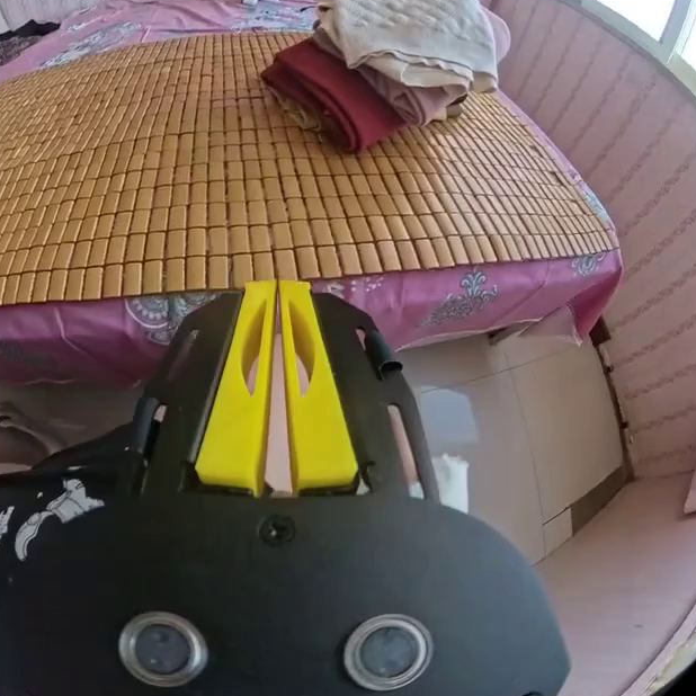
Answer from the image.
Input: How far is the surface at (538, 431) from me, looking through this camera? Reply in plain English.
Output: The camera is separated from the surface at (538, 431) by 103.6 cm.
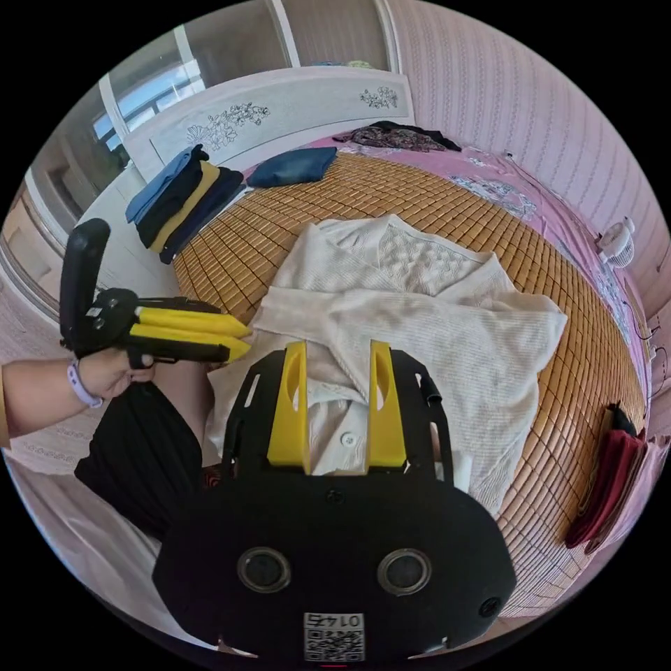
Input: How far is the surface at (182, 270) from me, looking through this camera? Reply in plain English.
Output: The camera is separated from the surface at (182, 270) by 44.4 cm.
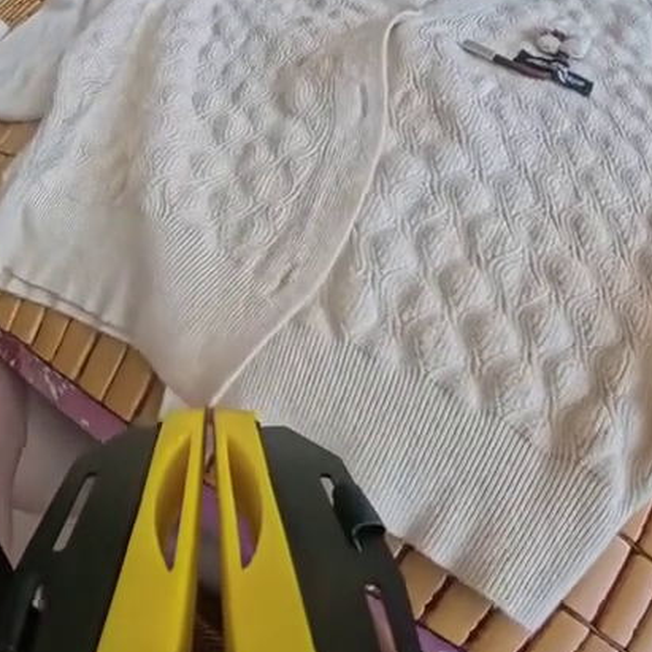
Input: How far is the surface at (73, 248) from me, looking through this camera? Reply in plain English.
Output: The camera is separated from the surface at (73, 248) by 25.7 cm.
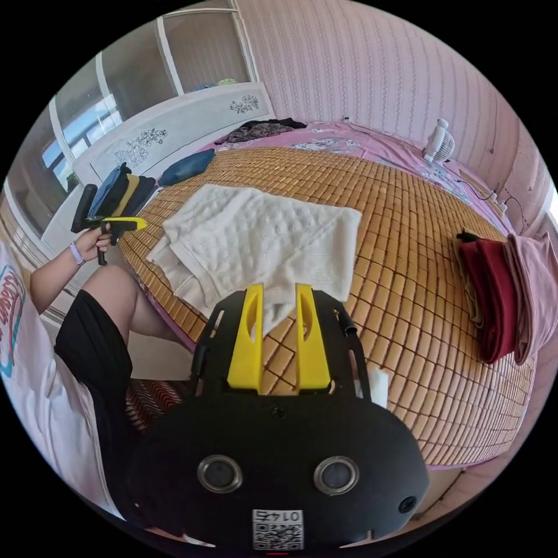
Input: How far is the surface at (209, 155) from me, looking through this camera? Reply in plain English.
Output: The camera is separated from the surface at (209, 155) by 73.0 cm.
